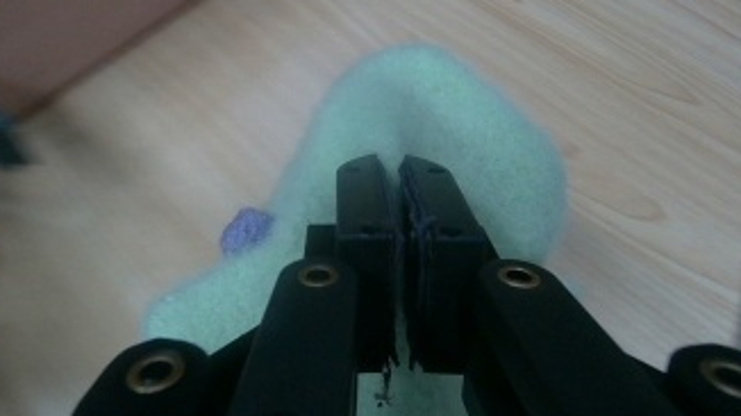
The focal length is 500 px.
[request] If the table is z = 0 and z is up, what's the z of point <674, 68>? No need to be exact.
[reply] roughly 0 in
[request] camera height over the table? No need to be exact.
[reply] roughly 8 in
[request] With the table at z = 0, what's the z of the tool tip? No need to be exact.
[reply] roughly 4 in
